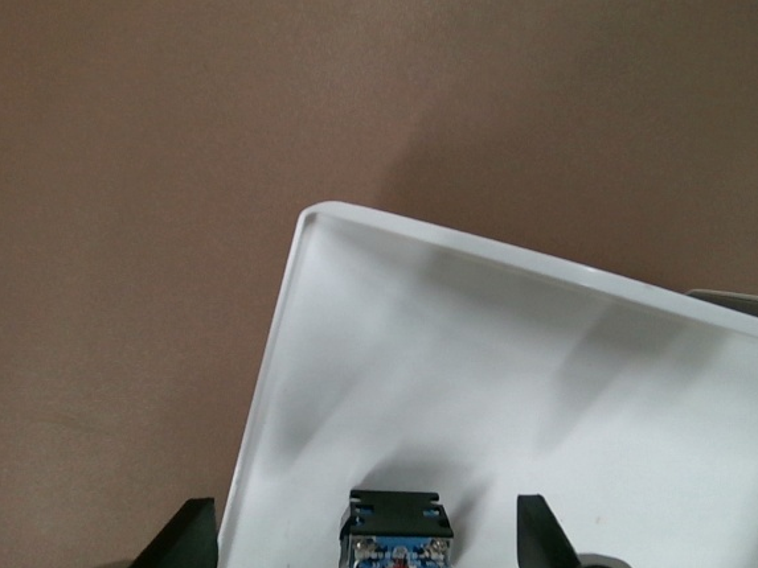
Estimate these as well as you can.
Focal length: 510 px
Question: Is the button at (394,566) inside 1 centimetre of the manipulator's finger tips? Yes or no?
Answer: no

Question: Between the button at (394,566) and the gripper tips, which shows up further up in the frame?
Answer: the gripper tips

